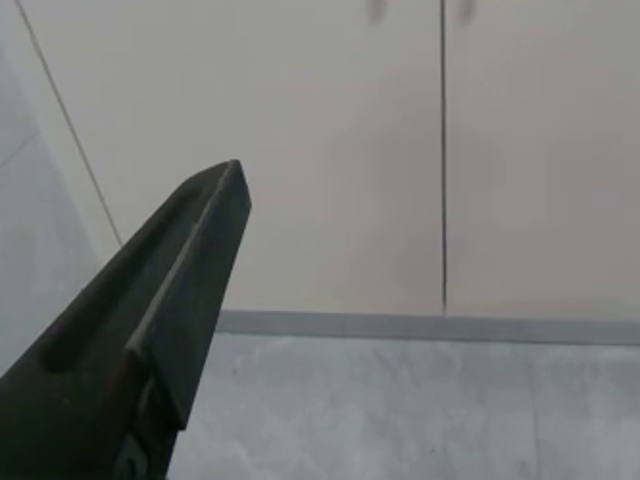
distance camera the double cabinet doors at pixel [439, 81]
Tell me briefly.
Somewhere near 24.0 inches.
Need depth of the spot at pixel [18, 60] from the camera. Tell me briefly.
Maybe 26.6 inches.
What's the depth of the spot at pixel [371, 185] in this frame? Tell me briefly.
Looks like 28.2 inches.
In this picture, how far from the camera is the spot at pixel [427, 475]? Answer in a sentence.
The camera is 31.4 inches from the spot at pixel [427, 475].
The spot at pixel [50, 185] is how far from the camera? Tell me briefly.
Around 29.6 inches.
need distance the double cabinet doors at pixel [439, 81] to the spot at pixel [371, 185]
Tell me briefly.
About 6.1 inches, straight-line.
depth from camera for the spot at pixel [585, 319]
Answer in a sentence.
The camera is 32.0 inches from the spot at pixel [585, 319].
